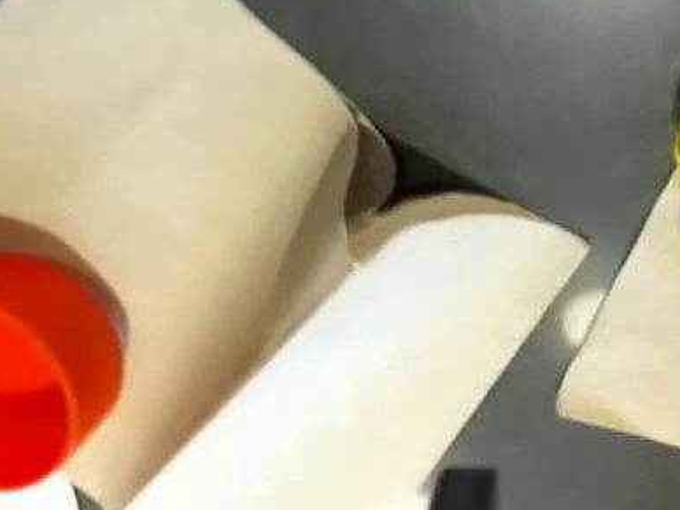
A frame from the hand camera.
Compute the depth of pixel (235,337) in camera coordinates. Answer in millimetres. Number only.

388

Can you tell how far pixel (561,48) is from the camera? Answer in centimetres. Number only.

33.0

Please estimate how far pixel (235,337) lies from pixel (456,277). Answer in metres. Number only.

0.068

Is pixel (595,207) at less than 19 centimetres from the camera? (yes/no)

No.

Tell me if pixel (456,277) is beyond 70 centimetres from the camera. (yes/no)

No.

